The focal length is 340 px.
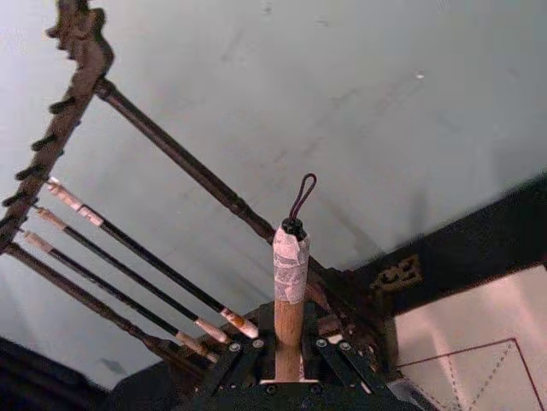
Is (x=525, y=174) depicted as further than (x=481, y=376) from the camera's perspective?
Yes

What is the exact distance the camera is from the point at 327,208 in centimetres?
39.9

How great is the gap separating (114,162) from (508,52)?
41.9 cm

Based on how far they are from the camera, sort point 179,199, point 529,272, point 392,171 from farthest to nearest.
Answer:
point 179,199, point 392,171, point 529,272

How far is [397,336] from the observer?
323mm

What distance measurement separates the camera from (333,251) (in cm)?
43.9

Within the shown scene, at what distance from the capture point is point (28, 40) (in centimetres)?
34.3

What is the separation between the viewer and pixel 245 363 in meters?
0.136

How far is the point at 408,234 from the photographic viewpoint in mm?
398

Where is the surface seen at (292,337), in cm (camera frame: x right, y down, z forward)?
(1.0, 6.0, 15.2)

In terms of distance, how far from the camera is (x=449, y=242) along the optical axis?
35.5 centimetres

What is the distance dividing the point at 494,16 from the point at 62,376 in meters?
1.127

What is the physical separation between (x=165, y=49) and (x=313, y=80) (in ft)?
0.471

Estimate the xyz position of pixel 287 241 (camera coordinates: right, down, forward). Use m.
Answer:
(0.006, 0.013, 0.129)

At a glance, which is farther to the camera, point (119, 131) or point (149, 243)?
point (149, 243)

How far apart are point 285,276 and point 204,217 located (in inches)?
12.78

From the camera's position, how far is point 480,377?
0.805 feet

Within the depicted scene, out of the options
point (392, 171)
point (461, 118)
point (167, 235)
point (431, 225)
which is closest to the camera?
point (461, 118)

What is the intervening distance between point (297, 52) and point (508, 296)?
26.9 cm

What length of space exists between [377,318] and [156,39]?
334 mm

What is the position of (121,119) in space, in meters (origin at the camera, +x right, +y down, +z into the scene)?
(-0.169, -0.097, 0.377)

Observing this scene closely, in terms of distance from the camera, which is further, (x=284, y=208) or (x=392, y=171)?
(x=284, y=208)

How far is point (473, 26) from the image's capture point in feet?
0.853
